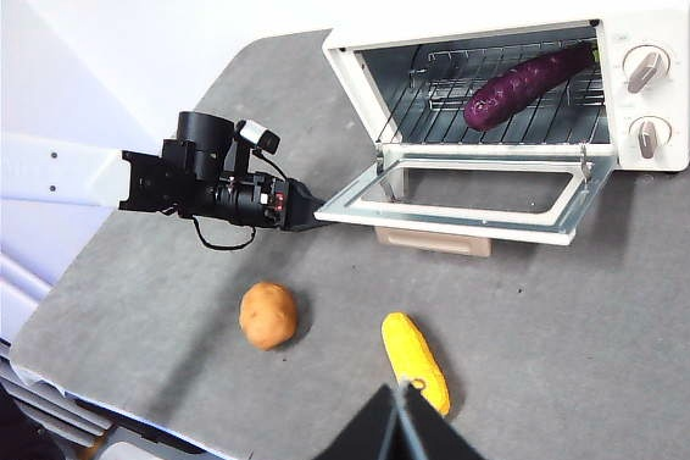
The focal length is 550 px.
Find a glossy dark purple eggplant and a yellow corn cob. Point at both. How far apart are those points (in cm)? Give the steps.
Glossy dark purple eggplant: at (527, 83), depth ≈ 57.0 cm
Yellow corn cob: at (415, 359), depth ≈ 52.7 cm
Offset across the image ≈ 30.3 cm
Depth offset = 57.0 - 52.7 = 4.3 cm
Distance = sqrt(offset across the image^2 + depth offset^2) = sqrt(30.3^2 + 4.3^2) = 30.6 cm
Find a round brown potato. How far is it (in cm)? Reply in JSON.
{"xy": [266, 315], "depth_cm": 61.6}
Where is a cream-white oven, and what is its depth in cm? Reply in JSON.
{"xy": [677, 37], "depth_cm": 43.3}
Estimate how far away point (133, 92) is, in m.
1.495
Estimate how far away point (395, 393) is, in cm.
12.1
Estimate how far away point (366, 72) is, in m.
0.612
